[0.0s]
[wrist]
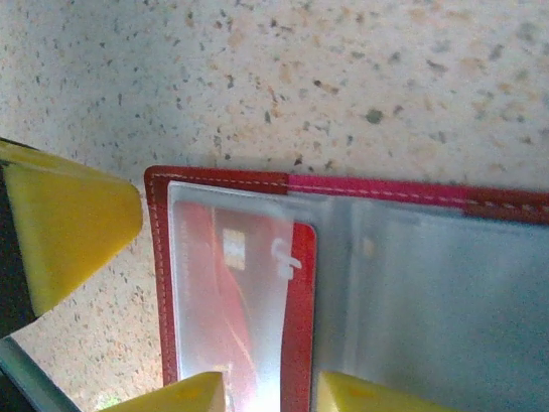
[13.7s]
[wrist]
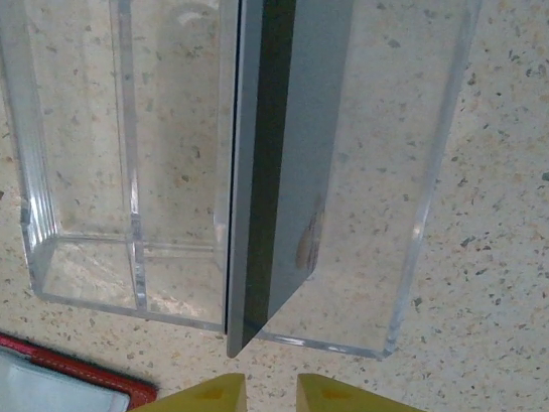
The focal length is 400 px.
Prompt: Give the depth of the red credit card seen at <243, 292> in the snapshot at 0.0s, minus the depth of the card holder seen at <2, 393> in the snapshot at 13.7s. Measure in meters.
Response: -0.059 m

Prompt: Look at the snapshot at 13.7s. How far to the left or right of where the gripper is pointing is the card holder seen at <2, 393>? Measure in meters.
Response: Left 0.122 m

